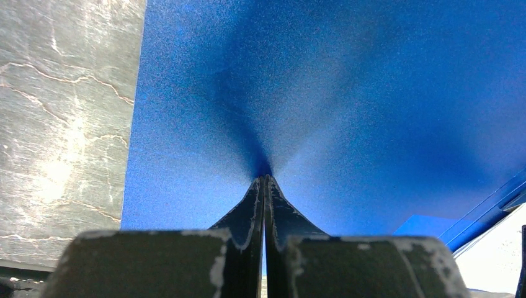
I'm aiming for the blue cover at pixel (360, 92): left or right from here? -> right
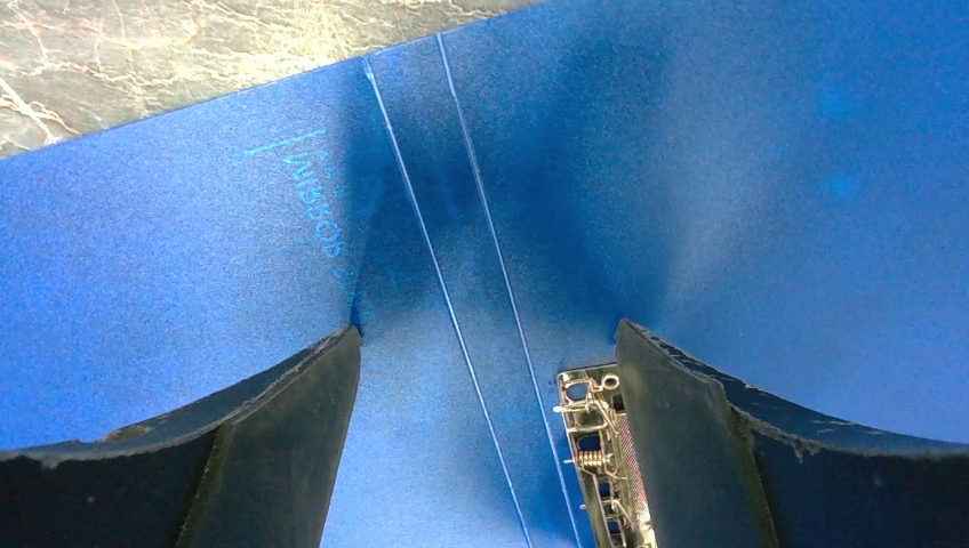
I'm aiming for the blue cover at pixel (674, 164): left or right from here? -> right
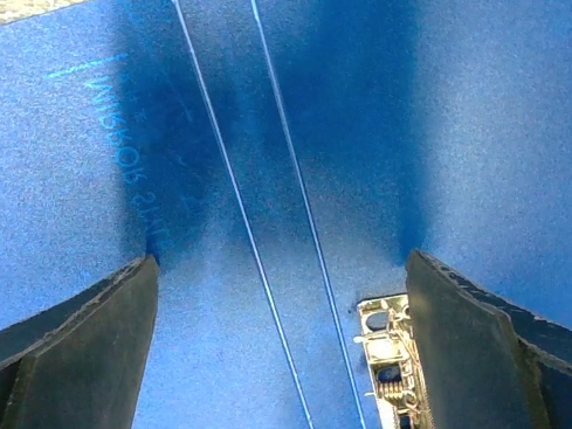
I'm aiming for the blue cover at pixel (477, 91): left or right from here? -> right
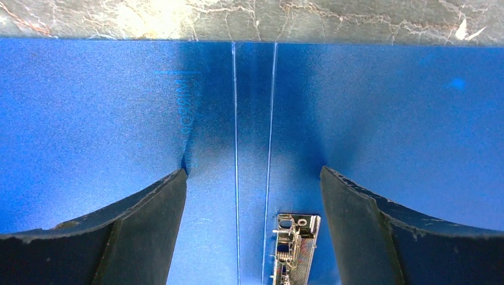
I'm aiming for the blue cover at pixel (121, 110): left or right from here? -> left
